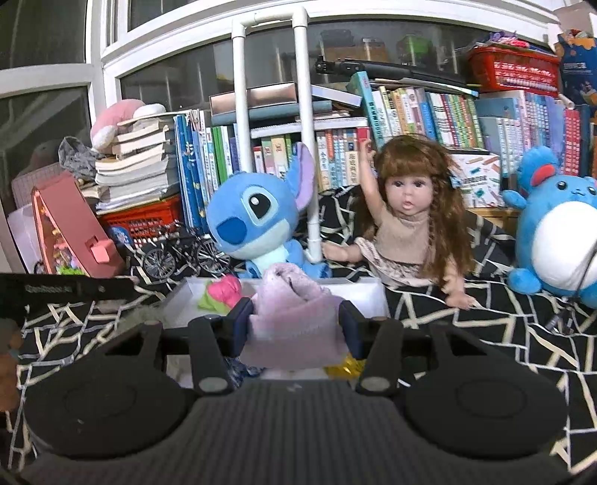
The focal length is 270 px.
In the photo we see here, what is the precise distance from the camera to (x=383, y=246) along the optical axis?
40.5 centimetres

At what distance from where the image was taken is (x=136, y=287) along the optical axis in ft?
1.538

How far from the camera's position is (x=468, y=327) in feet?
0.959

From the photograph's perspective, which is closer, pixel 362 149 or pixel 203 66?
pixel 362 149

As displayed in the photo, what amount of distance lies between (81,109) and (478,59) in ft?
3.418

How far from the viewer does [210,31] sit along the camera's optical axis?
1.774 ft

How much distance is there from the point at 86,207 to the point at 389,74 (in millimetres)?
656

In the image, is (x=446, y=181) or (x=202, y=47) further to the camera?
(x=202, y=47)

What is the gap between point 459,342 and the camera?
0.237 feet

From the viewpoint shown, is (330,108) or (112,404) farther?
(330,108)

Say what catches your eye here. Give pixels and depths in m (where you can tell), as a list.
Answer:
- round blue plush (555, 246)
- fuzzy lilac cloth (287, 295): 0.126 m
- black-and-white cloth (468, 325)
- long-haired doll (407, 220): 0.369 m
- white box (360, 295): 0.367 m
- blue plush alien (254, 220): 0.365 m

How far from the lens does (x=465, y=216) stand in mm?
326

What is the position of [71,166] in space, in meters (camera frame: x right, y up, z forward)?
(-0.559, 0.179, 0.512)

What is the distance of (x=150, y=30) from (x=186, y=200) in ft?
1.756

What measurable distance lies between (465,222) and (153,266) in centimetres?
52.9

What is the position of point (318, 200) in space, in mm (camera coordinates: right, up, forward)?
(42, 65, 488)

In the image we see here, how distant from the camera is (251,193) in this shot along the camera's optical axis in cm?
36.8

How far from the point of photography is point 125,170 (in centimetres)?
46.4
